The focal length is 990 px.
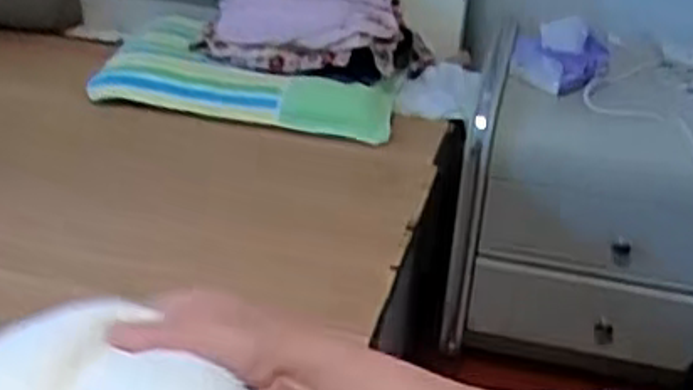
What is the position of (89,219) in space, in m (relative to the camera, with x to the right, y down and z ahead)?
(-0.401, 0.038, 1.533)

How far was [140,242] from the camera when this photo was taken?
1.543 m

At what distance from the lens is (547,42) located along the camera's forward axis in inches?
64.03

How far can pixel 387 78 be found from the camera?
5.100 ft

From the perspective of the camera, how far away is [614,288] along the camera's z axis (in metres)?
1.490

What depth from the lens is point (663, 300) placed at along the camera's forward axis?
4.933 ft

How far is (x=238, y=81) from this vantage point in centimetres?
151.6

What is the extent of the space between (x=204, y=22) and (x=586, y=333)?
0.812m

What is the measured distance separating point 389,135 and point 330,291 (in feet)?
1.305

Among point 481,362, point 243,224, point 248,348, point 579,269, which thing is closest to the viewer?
point 248,348

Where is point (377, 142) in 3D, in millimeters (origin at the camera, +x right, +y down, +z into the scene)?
(47, -80, 1487)

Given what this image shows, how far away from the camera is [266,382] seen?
1.745 feet

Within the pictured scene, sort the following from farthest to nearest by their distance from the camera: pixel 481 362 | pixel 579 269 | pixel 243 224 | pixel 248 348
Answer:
pixel 481 362 > pixel 579 269 > pixel 243 224 > pixel 248 348

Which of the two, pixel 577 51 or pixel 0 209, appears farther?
pixel 577 51

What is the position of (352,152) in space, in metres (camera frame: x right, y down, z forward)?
(0.009, -0.065, 1.494)

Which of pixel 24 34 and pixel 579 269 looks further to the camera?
pixel 24 34

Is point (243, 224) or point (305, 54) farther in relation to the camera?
point (305, 54)

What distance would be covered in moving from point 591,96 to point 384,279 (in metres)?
0.584

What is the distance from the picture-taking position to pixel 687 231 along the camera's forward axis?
143.5 cm

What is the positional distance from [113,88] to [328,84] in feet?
1.080

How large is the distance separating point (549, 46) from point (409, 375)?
3.964 feet

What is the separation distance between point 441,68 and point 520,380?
54.0 centimetres

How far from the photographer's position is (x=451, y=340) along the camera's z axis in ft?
5.493
